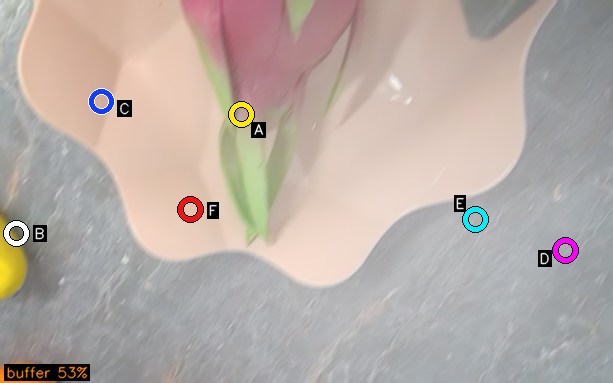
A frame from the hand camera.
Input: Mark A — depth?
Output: 0.245 metres
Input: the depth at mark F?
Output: 0.271 metres
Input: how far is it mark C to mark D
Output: 0.296 metres
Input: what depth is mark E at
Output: 0.330 metres
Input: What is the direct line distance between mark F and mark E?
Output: 0.181 metres
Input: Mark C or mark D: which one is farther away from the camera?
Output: mark D
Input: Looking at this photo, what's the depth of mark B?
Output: 0.316 metres
